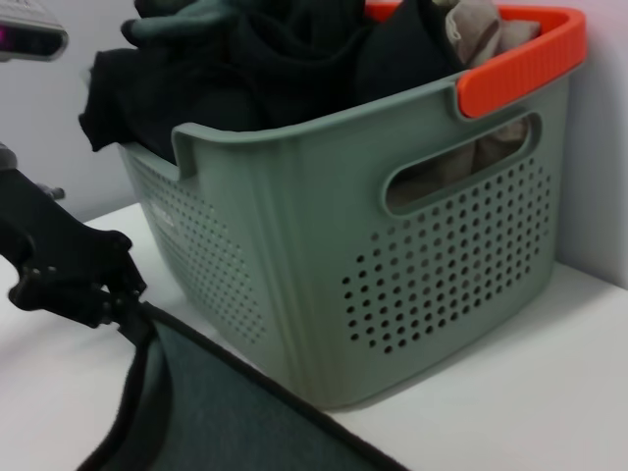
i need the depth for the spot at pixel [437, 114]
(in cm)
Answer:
30.3 cm
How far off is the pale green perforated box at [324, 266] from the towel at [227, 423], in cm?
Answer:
12.5 cm
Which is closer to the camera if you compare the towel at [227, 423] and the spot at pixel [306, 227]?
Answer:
the spot at pixel [306, 227]
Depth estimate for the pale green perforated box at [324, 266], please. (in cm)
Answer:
31.7 cm
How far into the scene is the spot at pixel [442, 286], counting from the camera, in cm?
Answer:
36.7 cm
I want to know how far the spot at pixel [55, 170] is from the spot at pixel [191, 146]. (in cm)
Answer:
43.3 cm
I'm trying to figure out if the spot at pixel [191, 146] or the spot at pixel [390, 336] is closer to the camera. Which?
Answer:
the spot at pixel [191, 146]
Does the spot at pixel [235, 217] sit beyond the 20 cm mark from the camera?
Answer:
yep
